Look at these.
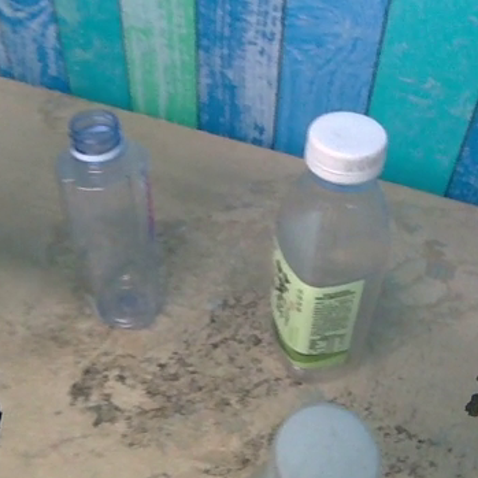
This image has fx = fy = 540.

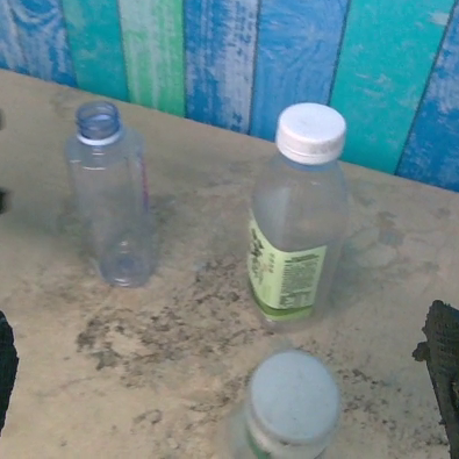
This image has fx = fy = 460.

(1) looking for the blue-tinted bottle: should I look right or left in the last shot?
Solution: left
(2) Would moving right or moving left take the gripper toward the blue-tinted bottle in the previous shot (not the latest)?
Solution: left
